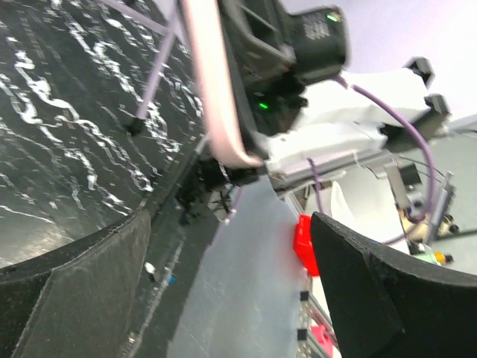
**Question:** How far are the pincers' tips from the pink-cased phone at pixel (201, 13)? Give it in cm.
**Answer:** The pink-cased phone at pixel (201, 13) lies roughly 9.3 cm from the fingertips.

